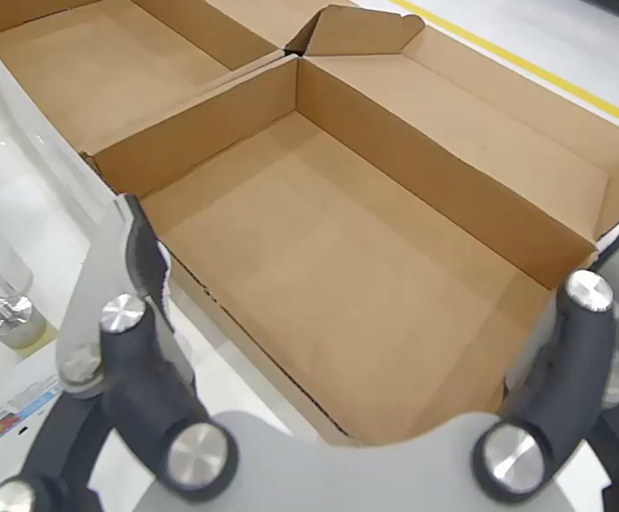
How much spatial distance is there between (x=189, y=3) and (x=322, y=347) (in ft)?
1.352

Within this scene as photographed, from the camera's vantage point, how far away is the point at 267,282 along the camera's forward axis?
34.7cm

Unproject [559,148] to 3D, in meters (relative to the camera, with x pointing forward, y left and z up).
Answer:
(0.444, -0.287, 0.119)

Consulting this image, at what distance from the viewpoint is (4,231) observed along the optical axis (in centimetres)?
36.3

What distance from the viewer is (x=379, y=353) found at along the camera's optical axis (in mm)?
321

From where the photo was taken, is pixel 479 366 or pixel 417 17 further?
pixel 417 17

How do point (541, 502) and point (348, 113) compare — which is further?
point (348, 113)

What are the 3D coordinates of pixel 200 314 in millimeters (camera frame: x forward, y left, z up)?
(329, 78, -40)

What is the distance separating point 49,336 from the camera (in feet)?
1.007

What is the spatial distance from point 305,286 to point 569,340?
10.90 inches

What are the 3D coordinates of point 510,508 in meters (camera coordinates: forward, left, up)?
(0.058, -0.026, -0.033)

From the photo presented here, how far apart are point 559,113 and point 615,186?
130 mm

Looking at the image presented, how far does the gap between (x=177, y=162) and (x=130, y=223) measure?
0.956 feet

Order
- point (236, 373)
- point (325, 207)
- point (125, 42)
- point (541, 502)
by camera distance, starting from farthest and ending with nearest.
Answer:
1. point (125, 42)
2. point (325, 207)
3. point (236, 373)
4. point (541, 502)

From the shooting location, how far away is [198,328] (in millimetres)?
325

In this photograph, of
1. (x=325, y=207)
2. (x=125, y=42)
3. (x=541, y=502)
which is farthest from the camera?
(x=125, y=42)

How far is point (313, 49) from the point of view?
402mm

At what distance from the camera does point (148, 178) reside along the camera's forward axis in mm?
371

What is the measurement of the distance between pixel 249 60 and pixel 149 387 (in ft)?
1.431

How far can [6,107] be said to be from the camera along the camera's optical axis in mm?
373

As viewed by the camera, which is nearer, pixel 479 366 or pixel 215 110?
pixel 479 366

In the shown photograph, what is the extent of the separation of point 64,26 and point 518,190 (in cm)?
55.5

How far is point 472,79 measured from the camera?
0.497 m
